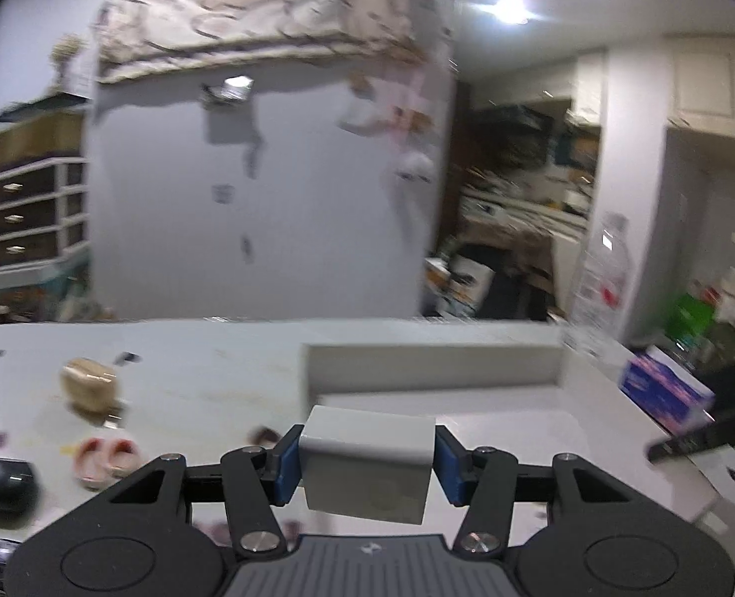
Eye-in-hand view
[request] Is distance camera to the surface at column 122, row 217 smaller than 76 centimeters? (yes/no)
[reply] no
[request] Under 500 centimeters from the camera, the surface at column 545, row 130? (yes/no)
[reply] yes
[request] Measure the straight-line distance from the surface at column 459, row 111 to the surface at column 545, row 130. In centimeters, please. Leave out the unit.
[reply] 82.9
[request] Quick check: how far is the surface at column 109, row 151 from the surface at column 622, row 355 (centimeters)? Leave out the unit.
[reply] 139.2
[request] What's the distance from my viewpoint to the surface at column 152, row 416 (centimeters)? Leave out the unit.
[reply] 29.0
[request] Report the depth difference of the surface at column 109, row 151 with respect to the surface at column 622, row 355. In centimeters, please. Leave out the unit.
[reply] 36.9
[request] Is the surface at column 488, row 406 out past 72 centimeters from the camera? (yes/no)
[reply] no
